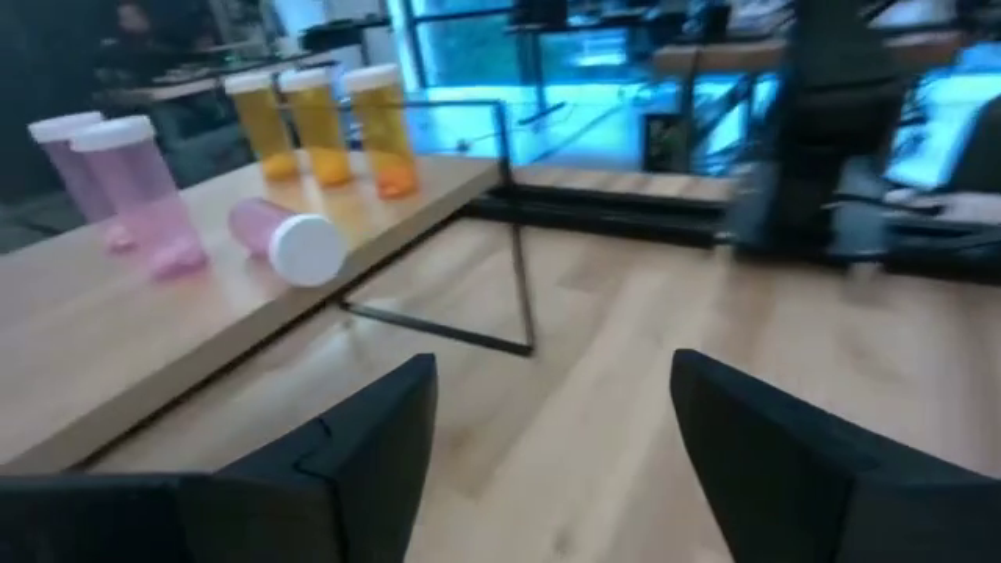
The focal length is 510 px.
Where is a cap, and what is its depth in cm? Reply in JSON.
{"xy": [53, 130], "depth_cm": 21.9}
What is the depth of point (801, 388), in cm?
31.2
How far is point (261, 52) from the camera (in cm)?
325.5
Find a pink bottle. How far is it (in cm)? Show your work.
Location: (116, 146)
Opposite edges: (106, 122), (170, 277)
Span in the image = √((170 − 106)² + (277 − 122)²) = 168 px
Real span ≈ 6.3 cm
Depth = focal length × real span / span in the image = 510 × 6.3 / 168 = 19.1 cm
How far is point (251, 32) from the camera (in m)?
3.213
